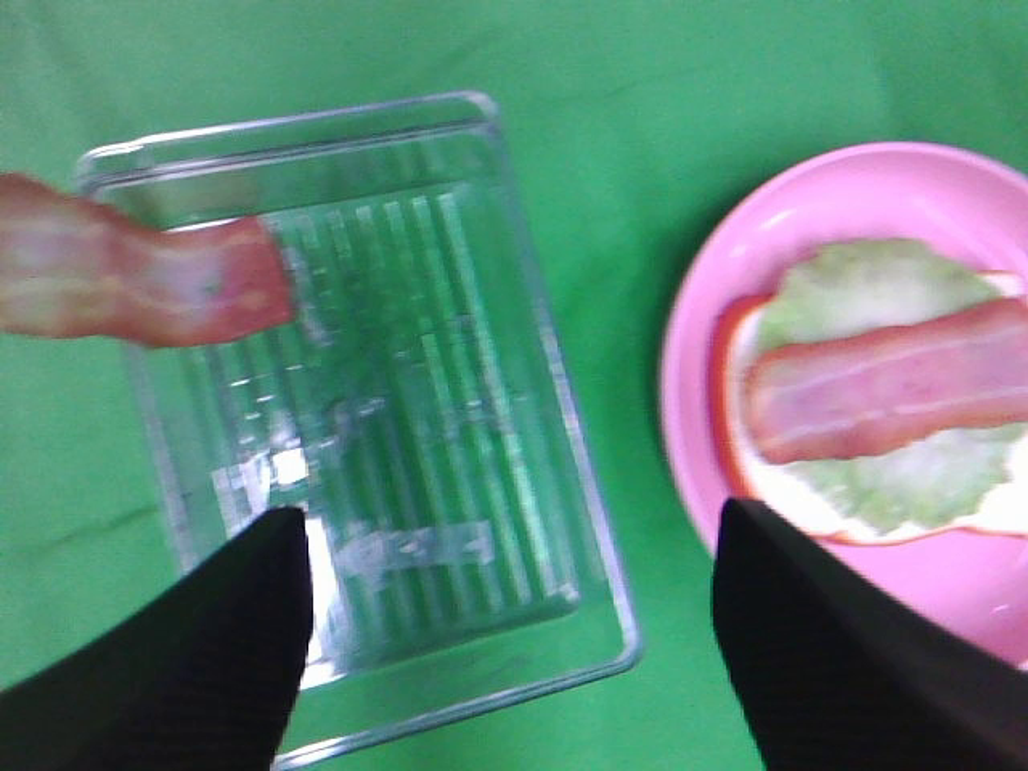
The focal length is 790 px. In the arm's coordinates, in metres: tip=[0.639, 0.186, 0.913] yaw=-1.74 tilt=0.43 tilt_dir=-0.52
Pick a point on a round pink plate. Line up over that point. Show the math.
Round pink plate: pixel (954, 199)
Spot straight below the gripper: (427, 450)
Offset right in the image ≈ 0.214 m
Offset up in the image ≈ 0.103 m
Image right, in the arm's axes = (cos(yaw), sin(yaw)) = (cos(-1.74), sin(-1.74)) = (-0.168, -0.986)
Image up, in the arm's axes = (-sin(yaw), cos(yaw)) = (0.986, -0.168)
Move = offset right × image right + offset up × image up = 0.214 × (-0.168, -0.986) + 0.103 × (0.986, -0.168) = (0.066, -0.228) m
New position = tip + move = (0.639, 0.186) + (0.066, -0.228) = (0.705, -0.042) m
Length of the move = √(0.066² + (-0.228)²) = 0.237 m
Lined up before the move (within 0.02 m)? 0.237 ≥ 0.02, so no
